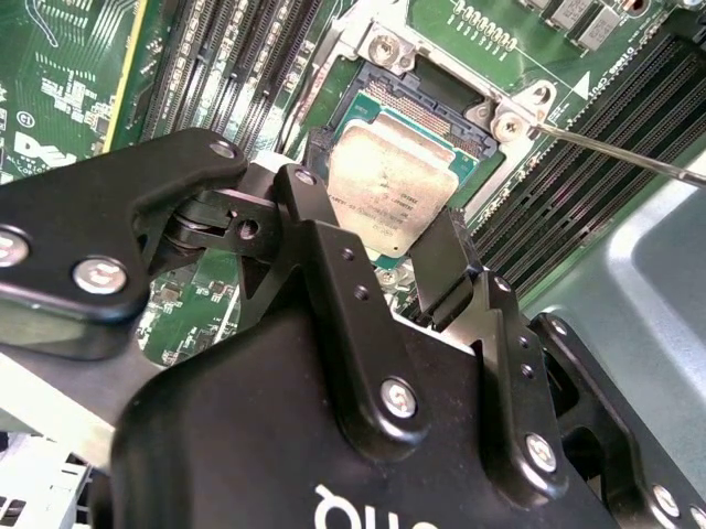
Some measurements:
how far away is the socket @ 410,105 from the camera in this shot Answer: about 13.5cm
Using depth, how far is the socket @ 410,105 from the spot at 170,389? Answer: about 11.0cm
how far between the spot at 148,202 and the spot at 407,400 Answer: about 5.9cm
distance from camera to the spot at 469,122? Answer: about 14.1cm
how about the spot at 666,292, is it farther than 8cm from the camera Answer: yes
distance from camera to the spot at 206,142? Answer: about 10.7cm
